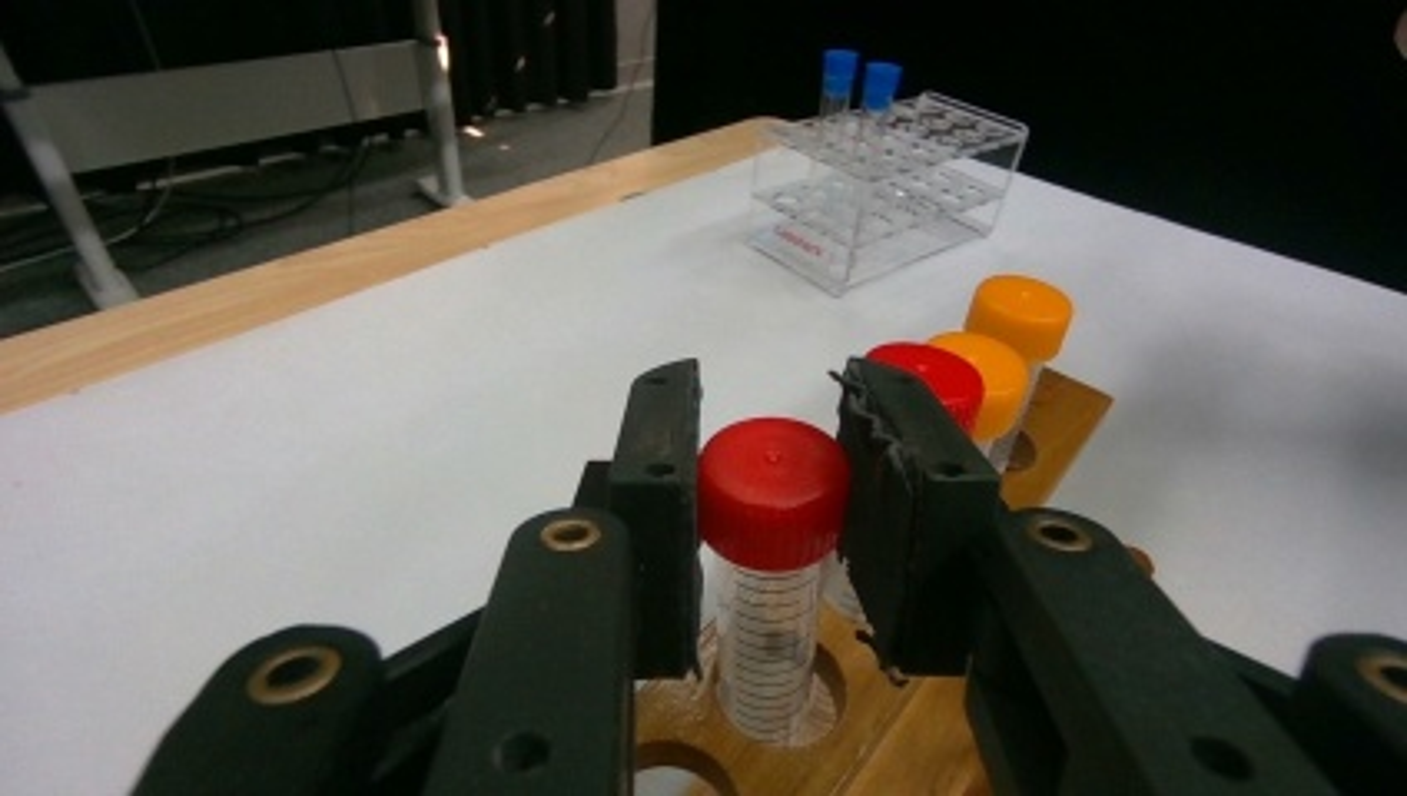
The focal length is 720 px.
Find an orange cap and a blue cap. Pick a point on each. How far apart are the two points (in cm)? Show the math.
Orange cap: at (1023, 310), depth ≈ 15.3 cm
Blue cap: at (881, 74), depth ≈ 35.1 cm
Difference across the image ≈ 14.1 cm
Depth difference = 35.1 - 15.3 = 19.8 cm
Total distance = sqrt(difference across the image^2 + depth difference^2) = sqrt(14.1^2 + 19.8^2) = 24.3 cm
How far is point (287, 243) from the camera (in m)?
1.626
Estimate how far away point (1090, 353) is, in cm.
37.8
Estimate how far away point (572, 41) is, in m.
2.394
